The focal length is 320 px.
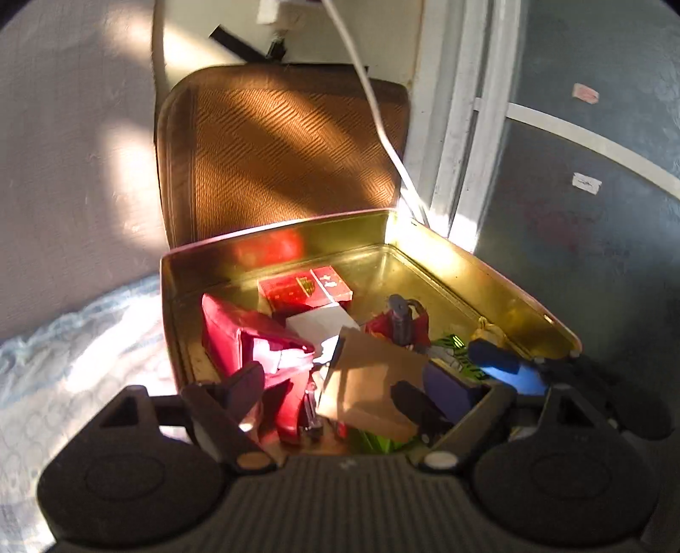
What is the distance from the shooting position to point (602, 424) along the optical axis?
62 millimetres

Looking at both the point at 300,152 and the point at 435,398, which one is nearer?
the point at 435,398

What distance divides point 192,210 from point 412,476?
0.331 metres

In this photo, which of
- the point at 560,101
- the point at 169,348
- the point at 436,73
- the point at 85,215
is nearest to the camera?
the point at 169,348

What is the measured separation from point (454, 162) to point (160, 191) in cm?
42.3

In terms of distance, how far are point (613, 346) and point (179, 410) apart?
1.595 feet

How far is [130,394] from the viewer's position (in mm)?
78

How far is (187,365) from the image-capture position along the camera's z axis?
0.246 m

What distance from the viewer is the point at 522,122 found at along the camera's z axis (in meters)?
0.332

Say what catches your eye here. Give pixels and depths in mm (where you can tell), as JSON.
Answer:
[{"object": "red pouch", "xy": [238, 340], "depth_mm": 194}, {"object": "open pink tin", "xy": [488, 272], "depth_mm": 313}, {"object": "brown cardboard box", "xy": [369, 383], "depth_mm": 199}, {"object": "white cable", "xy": [374, 106]}, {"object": "white card", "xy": [319, 327], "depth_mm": 278}, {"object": "glass door", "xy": [595, 212]}]

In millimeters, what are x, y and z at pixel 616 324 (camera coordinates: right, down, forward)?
(363, 44, 312)

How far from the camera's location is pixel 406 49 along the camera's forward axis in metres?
0.375

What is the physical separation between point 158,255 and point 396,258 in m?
0.307

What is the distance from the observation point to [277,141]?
316 millimetres

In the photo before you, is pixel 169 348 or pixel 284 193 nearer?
pixel 169 348

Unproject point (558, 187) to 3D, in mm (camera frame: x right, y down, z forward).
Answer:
(275, -137, 331)

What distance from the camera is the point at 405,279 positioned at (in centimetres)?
39.7

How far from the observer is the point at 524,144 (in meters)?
0.347
